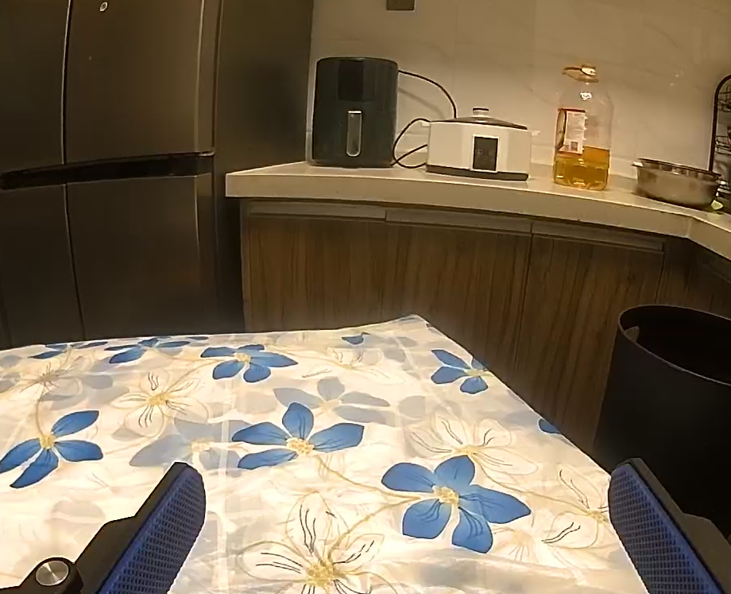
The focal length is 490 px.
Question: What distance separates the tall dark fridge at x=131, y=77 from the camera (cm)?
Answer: 84.5

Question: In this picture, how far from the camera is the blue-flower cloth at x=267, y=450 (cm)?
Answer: 35.5

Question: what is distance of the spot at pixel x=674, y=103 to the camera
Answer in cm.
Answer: 125.9

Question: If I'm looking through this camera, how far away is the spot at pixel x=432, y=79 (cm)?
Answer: 138.5

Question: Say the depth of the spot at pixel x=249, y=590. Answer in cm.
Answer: 23.3

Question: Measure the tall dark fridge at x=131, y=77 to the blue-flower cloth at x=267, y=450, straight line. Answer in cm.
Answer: 84.8

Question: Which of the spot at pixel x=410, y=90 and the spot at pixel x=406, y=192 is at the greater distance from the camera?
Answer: spot at pixel x=410, y=90

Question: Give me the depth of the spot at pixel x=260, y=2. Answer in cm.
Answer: 100.1

